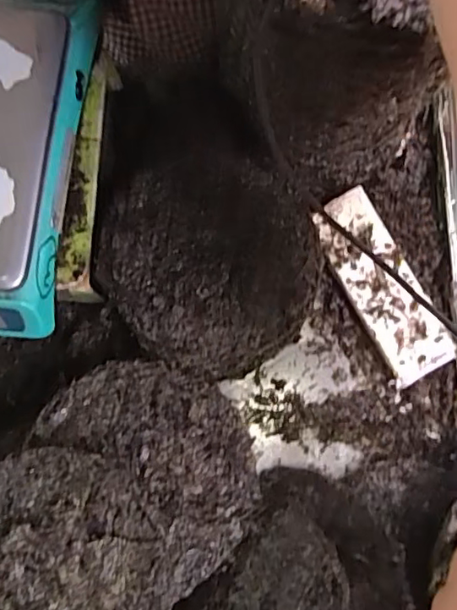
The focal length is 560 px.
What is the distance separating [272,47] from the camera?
33.0cm

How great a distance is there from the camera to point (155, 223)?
0.515 meters

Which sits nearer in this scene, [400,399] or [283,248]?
[283,248]

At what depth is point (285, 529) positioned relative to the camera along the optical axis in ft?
1.613

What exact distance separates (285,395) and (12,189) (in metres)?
0.325

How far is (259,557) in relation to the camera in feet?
1.606

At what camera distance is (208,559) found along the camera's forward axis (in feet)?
1.617

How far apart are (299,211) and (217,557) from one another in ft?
1.026

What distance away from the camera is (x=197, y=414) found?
0.514 m

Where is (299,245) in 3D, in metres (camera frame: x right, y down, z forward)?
(0.067, -0.055, 0.519)

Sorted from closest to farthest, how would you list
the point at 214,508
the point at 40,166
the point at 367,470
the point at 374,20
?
the point at 374,20, the point at 40,166, the point at 214,508, the point at 367,470

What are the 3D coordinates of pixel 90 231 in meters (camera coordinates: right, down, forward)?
(-0.129, -0.070, 0.535)

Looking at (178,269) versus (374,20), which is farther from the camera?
(178,269)

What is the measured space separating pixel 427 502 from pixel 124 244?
377 mm

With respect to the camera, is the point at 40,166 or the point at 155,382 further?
the point at 155,382

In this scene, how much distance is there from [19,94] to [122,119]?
8.38 inches

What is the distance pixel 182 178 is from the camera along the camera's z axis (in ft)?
1.747

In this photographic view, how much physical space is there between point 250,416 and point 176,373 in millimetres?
109

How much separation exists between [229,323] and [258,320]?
2.6 centimetres

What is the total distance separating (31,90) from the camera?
434 mm

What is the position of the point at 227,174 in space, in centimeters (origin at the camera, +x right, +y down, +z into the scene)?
(-0.1, -12.7, 53.9)

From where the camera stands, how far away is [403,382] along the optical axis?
1.865ft

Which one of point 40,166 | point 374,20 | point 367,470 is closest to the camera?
point 374,20
